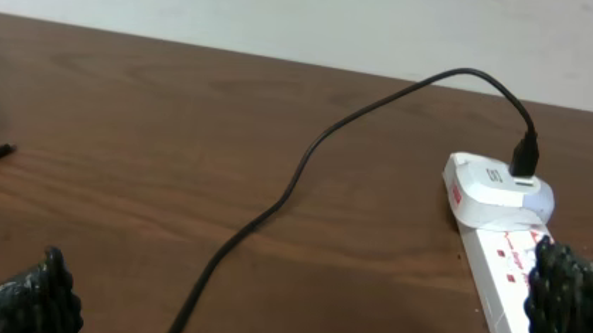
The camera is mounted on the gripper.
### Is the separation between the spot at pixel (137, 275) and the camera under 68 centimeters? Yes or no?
yes

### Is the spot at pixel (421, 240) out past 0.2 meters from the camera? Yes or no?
yes

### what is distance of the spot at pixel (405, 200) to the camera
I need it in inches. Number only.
15.3

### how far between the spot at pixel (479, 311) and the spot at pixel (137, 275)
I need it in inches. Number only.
8.7

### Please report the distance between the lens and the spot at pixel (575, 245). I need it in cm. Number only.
36.7

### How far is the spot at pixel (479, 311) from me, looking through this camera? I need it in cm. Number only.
30.4

